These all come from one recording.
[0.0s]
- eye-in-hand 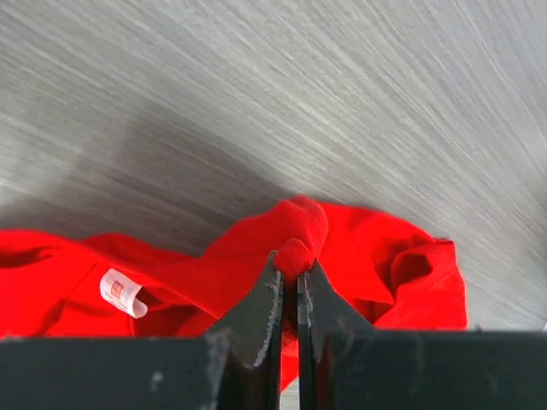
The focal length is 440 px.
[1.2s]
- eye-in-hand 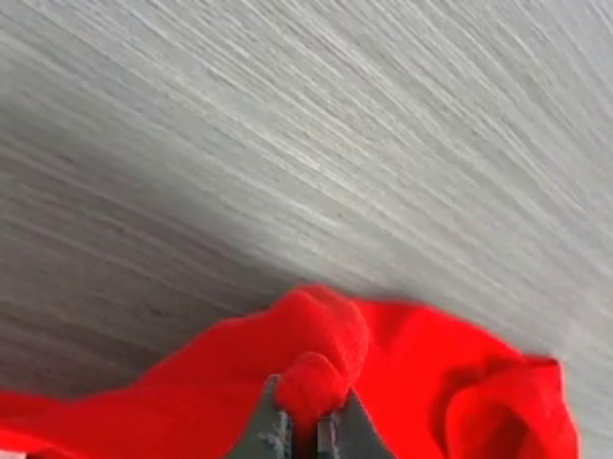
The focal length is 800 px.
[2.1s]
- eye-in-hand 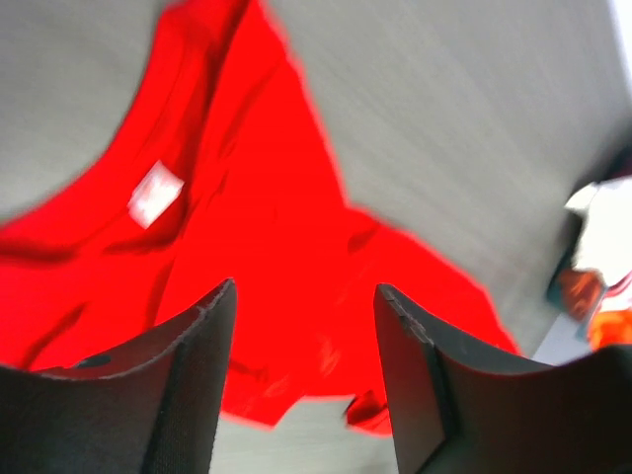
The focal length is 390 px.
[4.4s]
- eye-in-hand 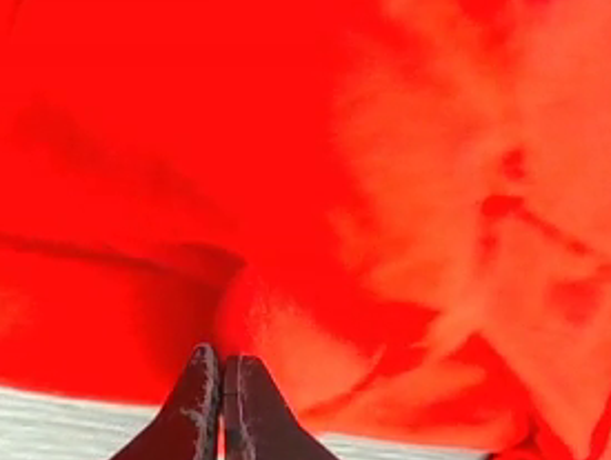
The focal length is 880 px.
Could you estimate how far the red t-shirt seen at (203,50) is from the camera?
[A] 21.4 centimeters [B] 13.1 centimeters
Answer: [A]
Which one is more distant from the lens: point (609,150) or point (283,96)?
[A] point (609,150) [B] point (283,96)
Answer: [A]
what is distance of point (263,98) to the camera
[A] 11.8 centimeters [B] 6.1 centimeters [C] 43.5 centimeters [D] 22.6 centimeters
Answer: [D]
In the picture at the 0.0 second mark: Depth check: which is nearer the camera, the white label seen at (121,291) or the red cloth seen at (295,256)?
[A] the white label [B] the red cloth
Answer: [B]
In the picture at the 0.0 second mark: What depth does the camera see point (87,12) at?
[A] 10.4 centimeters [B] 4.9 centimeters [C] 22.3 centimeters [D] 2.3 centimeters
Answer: [C]
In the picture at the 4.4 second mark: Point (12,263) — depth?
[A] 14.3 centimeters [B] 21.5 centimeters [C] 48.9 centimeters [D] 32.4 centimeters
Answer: [B]
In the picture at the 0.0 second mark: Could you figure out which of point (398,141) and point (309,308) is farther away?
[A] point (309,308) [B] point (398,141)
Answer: [B]
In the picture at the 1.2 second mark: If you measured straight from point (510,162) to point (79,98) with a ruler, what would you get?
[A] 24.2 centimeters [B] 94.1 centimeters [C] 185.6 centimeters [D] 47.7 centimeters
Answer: [A]
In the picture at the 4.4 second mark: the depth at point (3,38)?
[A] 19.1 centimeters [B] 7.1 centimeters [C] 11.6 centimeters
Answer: [A]
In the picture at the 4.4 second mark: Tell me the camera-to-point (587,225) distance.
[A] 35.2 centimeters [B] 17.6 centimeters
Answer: [A]
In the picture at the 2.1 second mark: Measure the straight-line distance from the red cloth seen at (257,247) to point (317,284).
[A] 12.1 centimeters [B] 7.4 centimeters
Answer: [B]
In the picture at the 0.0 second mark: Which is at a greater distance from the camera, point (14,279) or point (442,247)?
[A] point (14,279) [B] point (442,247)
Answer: [B]
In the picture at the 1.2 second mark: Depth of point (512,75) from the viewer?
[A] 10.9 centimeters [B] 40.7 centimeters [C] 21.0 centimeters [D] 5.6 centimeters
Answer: [B]
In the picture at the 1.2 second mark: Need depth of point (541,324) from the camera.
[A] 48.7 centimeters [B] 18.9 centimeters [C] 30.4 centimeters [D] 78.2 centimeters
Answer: [A]
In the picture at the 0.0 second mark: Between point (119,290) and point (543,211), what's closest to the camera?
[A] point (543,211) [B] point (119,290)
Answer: [B]
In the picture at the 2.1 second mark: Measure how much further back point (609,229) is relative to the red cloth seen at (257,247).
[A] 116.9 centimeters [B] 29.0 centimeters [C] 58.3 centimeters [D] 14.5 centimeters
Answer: [B]
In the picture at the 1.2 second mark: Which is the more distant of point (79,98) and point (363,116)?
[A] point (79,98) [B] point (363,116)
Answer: [B]
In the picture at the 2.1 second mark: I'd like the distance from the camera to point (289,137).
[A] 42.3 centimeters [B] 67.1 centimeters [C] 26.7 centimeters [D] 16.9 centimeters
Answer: [C]
